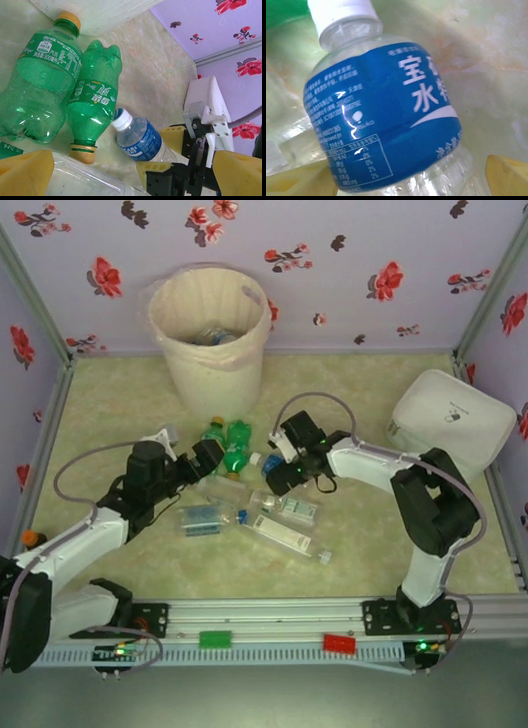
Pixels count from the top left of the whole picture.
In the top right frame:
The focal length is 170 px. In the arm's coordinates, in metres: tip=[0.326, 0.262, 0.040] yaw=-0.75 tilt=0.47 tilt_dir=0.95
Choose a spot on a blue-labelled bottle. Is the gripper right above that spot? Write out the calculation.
Blue-labelled bottle: pixel (382, 124)
Where the gripper would land: (415, 151)
Offset right in the picture: about -0.007 m
Offset up in the picture: about 0.026 m
Picture right, in the arm's axes = (cos(yaw), sin(yaw)) = (cos(-0.75), sin(-0.75)) = (0.732, -0.682)
Picture up, in the arm's axes = (-sin(yaw), cos(yaw)) = (0.682, 0.732)
Move = offset right * picture right + offset up * picture up = -0.007 * (0.732, -0.682) + 0.026 * (0.682, 0.732) = (0.013, 0.024) m
Target = tip + move = (0.326, 0.262) + (0.013, 0.024) = (0.339, 0.286) m
Length of the move = sqrt(0.013^2 + 0.024^2) = 0.027 m
Lined up (within 0.02 m)? 0.027 >= 0.02, so no
